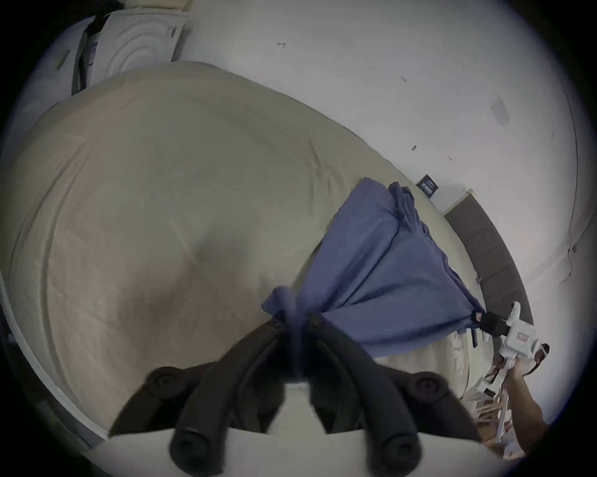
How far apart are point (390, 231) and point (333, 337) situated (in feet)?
0.856

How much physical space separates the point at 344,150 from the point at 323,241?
15.82 inches

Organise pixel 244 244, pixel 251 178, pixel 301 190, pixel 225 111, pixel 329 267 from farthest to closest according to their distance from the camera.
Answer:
pixel 225 111
pixel 301 190
pixel 251 178
pixel 329 267
pixel 244 244

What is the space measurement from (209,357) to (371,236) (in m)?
0.246

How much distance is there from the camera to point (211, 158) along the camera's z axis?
0.194m

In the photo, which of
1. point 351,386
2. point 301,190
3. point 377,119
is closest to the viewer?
point 351,386

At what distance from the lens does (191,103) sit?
24.6 centimetres

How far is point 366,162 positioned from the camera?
54.1 cm

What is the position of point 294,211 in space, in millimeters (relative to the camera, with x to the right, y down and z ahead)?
(-5, -33, 212)

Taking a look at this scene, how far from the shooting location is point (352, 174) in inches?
14.96

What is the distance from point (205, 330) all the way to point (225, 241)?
78mm

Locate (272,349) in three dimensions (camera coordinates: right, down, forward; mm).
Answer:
(-12, 51, 71)

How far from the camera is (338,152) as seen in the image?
1.429 ft

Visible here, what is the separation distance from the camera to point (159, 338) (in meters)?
0.083

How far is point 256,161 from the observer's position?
0.231 m

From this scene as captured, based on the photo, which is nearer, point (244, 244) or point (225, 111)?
point (244, 244)

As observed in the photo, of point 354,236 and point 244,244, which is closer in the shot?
point 244,244

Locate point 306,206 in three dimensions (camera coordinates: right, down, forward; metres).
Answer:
(0.010, -0.042, 0.227)

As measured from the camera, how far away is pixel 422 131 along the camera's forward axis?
77.8cm

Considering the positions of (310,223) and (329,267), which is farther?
(310,223)

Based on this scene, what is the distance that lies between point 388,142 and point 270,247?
3.613 feet

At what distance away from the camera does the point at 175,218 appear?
135 mm

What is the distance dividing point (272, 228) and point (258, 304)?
8.1 centimetres
